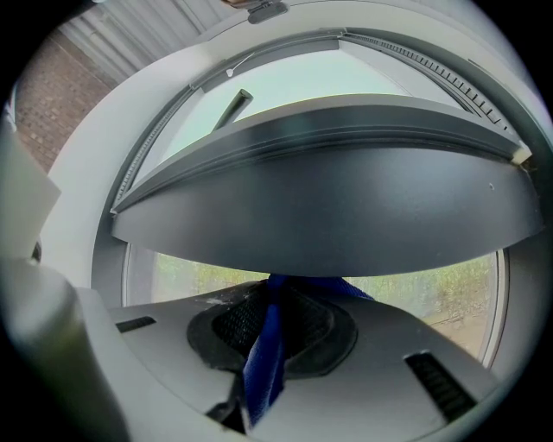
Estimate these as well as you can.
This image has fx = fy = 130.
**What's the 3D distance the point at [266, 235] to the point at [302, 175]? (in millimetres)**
approximately 53 millimetres

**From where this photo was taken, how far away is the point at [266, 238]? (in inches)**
approximately 3.8 inches

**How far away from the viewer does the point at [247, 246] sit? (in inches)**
approximately 4.0 inches

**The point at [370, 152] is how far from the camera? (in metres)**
approximately 0.078 metres

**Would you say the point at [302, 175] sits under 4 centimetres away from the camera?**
no

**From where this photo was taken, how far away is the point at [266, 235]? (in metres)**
approximately 0.097 metres

